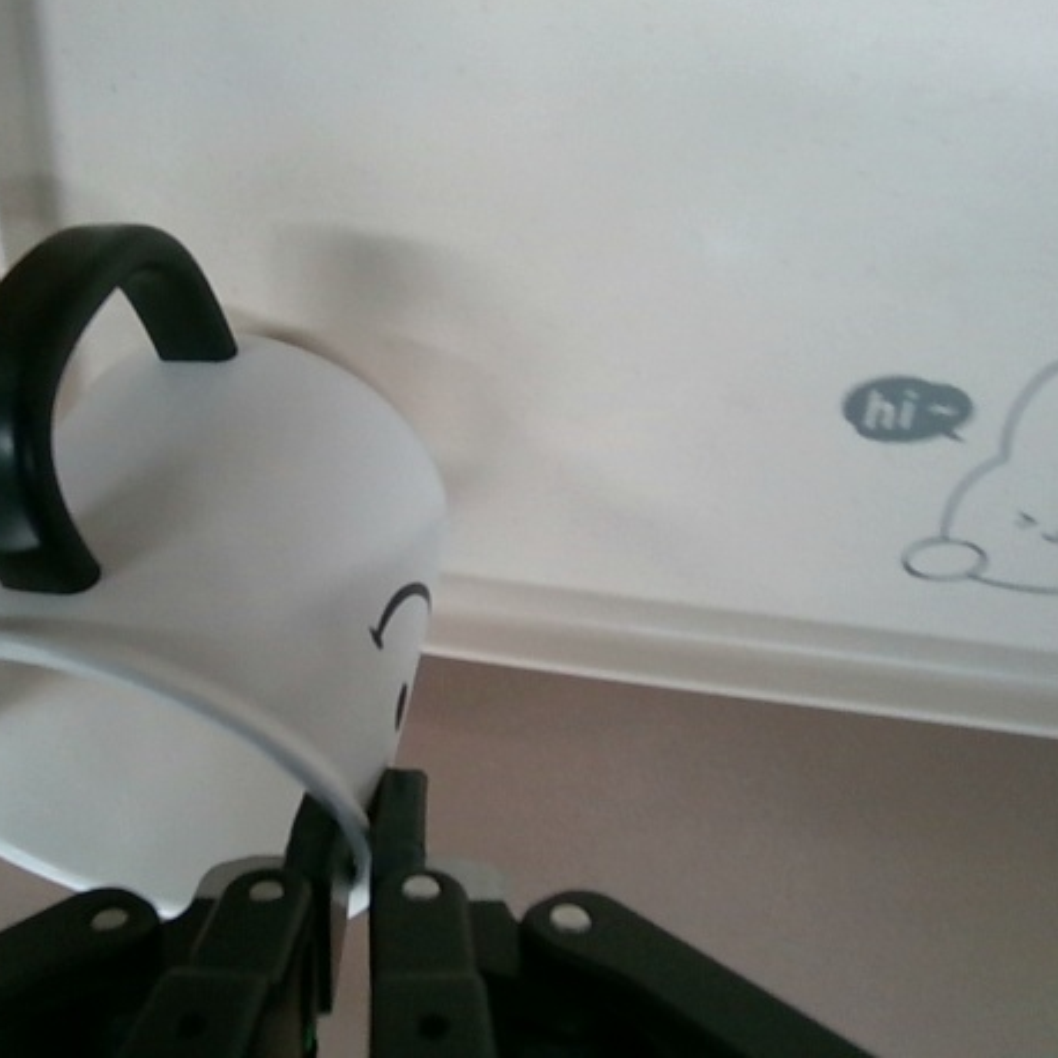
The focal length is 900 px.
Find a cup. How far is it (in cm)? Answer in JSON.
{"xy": [169, 641], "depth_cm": 12.6}
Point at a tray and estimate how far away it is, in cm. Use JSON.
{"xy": [740, 266], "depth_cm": 18.4}
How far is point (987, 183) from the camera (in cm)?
17.1
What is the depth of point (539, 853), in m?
0.294
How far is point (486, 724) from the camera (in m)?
0.265
